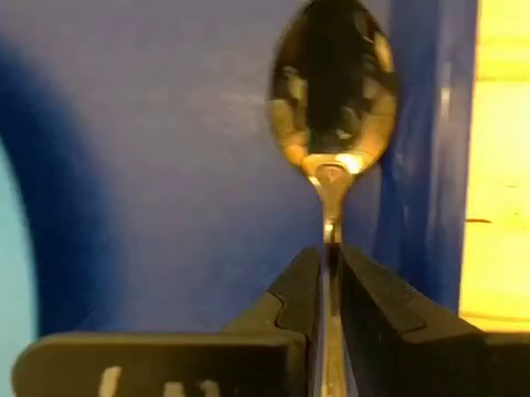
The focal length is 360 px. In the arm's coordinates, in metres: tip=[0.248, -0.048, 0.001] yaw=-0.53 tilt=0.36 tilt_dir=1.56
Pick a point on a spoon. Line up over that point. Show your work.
Spoon: pixel (331, 94)
Where the gripper would land: (331, 255)
Offset right in the image ≈ 0.001 m
Offset up in the image ≈ 0.050 m
Image right, in the arm's axes = (cos(yaw), sin(yaw)) = (cos(-0.53), sin(-0.53)) = (0.863, -0.506)
Image up, in the arm's axes = (-sin(yaw), cos(yaw)) = (0.506, 0.863)
Move = offset right × image right + offset up × image up = 0.001 × (0.863, -0.506) + 0.050 × (0.506, 0.863) = (0.026, 0.043) m
Target = tip + move = (0.248, -0.048) + (0.026, 0.043) = (0.274, -0.005) m
Length of the move = √(0.026² + 0.043²) = 0.050 m
Already lined up (within 0.02 m)? 0.050 ≥ 0.02, so no
